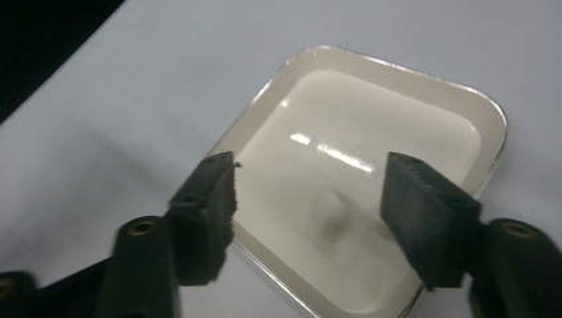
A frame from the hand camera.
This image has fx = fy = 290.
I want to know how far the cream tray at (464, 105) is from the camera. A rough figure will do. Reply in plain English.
Approximately 7 inches.

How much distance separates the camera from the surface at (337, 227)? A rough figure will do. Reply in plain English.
Estimated at 7 inches.

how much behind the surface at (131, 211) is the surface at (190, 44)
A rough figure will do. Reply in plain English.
Approximately 3 inches.

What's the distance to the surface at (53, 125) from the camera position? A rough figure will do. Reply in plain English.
Its depth is about 13 inches.

